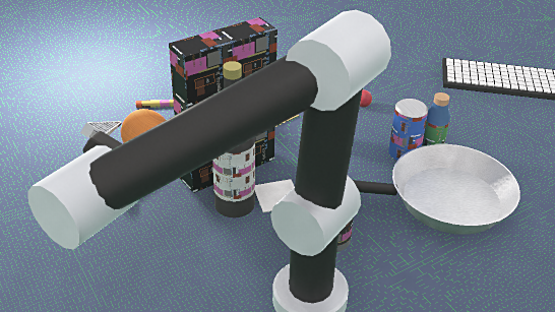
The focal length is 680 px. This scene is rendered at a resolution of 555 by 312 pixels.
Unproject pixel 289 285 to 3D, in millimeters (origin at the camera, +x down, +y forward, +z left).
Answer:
(204, 1085, -19)

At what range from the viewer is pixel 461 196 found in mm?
1313

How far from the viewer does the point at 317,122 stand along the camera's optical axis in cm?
85.0

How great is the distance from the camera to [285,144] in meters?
1.440

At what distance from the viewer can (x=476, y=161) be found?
1.363m

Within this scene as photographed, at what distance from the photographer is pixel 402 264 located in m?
1.175

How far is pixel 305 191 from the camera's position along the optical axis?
929 millimetres

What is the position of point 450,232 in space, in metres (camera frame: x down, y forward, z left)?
(0.139, 1.232, -0.316)

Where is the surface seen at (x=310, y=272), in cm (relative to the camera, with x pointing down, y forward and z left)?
(17.4, 102.0, -5.0)

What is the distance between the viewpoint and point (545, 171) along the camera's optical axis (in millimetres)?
1387

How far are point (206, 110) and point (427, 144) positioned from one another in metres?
0.710

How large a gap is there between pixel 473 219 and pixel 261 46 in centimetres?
50.7

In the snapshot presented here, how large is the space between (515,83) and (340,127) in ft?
3.069

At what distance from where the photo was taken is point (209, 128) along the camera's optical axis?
0.809 meters

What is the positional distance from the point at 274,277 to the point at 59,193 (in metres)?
0.422

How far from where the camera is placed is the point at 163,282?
1.135 meters
